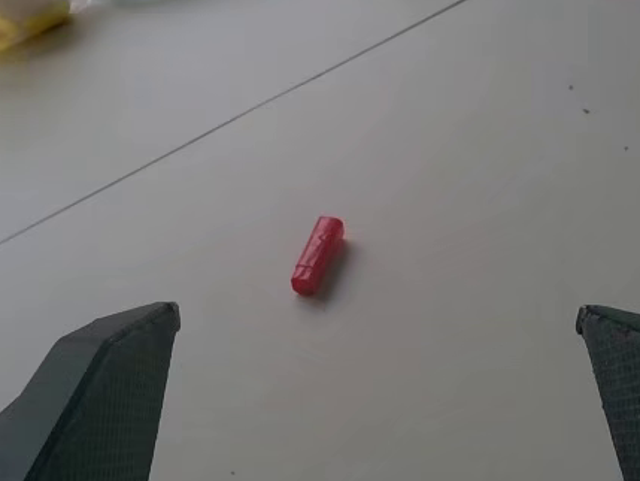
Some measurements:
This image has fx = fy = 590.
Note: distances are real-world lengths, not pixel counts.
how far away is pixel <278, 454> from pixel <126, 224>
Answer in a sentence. In the real scene, pixel <126, 224> and pixel <278, 454> are separated by 4.7 inches, point to point.
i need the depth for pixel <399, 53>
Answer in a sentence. Along the camera's viewing axis, pixel <399, 53> is 12.0 inches out.
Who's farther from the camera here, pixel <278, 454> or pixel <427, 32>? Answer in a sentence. As for pixel <278, 454> and pixel <427, 32>, the farther away is pixel <427, 32>.
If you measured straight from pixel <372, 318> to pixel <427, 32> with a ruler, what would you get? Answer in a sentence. Measured point to point, pixel <372, 318> and pixel <427, 32> are 7.5 inches apart.
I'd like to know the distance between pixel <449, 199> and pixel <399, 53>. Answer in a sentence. A string stretched from pixel <449, 199> to pixel <399, 53> would measure 4.5 inches.
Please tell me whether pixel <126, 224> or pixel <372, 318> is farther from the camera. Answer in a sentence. Of the two, pixel <126, 224> and pixel <372, 318>, the farther is pixel <126, 224>.
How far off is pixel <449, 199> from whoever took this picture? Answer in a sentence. From the look of it, pixel <449, 199> is 8.9 inches from the camera.
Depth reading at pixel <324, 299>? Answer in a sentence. The depth of pixel <324, 299> is 7.8 inches.
